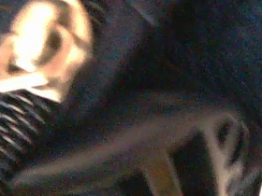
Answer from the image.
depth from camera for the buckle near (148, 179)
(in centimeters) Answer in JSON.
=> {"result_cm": 6.5}
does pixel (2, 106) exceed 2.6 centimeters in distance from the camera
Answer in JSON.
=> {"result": true}
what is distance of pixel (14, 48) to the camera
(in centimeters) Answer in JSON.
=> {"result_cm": 6.3}
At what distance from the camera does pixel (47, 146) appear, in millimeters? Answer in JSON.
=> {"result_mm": 65}
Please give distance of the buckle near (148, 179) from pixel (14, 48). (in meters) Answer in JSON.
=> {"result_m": 0.032}
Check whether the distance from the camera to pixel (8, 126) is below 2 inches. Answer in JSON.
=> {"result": false}
